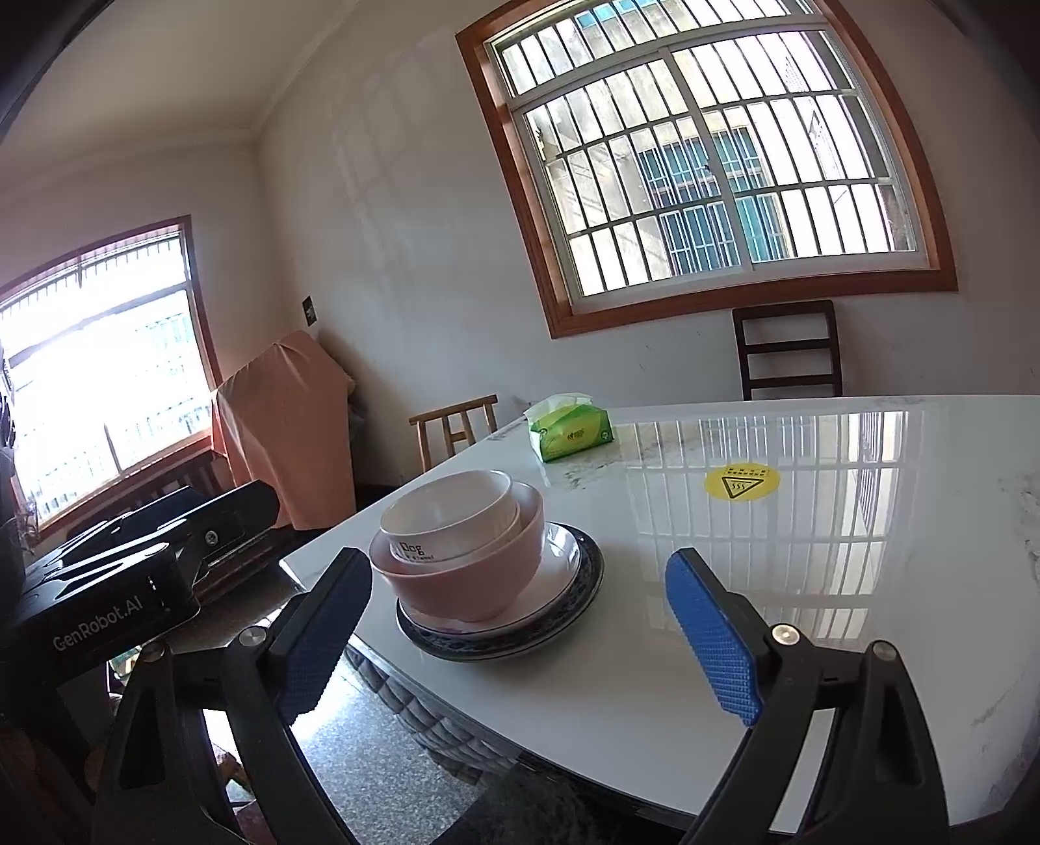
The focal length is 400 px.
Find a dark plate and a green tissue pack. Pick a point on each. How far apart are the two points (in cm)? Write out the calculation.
Dark plate: at (449, 647), depth ≈ 27.2 cm
Green tissue pack: at (565, 424), depth ≈ 67.1 cm
Gap in the image plane ≈ 22.6 cm
Depth gap = 67.1 − 27.2 = 39.9 cm
Total distance = √(gap in the image plane² + depth gap²) = √(22.6² + 39.9²) = 45.9 cm
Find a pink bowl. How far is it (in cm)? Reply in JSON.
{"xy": [474, 591], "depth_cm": 25.8}
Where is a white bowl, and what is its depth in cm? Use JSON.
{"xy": [453, 506], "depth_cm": 34.4}
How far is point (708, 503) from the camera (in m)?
0.410
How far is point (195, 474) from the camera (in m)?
2.054
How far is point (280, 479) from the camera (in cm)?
191.8
